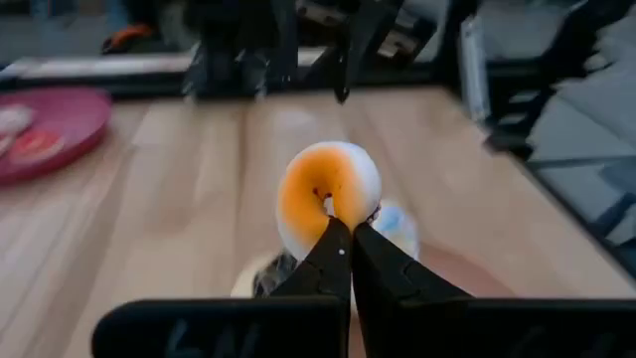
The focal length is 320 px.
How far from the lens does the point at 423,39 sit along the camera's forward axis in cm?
25.2

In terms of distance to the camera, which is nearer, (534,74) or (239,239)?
(239,239)

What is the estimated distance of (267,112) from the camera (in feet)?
1.56

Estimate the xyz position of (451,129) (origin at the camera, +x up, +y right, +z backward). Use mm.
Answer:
(74, 184, -450)

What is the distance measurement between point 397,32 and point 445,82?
330 mm

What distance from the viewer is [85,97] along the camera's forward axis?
455 mm

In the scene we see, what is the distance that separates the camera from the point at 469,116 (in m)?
0.48

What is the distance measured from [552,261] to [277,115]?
0.37 meters

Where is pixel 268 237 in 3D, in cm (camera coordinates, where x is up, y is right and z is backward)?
(-5.1, -4.8, -30.2)

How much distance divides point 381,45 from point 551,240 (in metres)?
0.24

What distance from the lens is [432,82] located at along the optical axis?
549mm

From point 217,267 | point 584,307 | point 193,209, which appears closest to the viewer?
point 584,307

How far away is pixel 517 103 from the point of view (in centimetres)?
58.9

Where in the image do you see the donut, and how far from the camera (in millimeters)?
(326,194), 122 millimeters

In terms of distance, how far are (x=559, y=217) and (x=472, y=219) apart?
93mm

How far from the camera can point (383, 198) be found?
0.34 metres

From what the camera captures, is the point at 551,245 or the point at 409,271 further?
the point at 551,245

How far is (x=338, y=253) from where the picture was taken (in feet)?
0.26
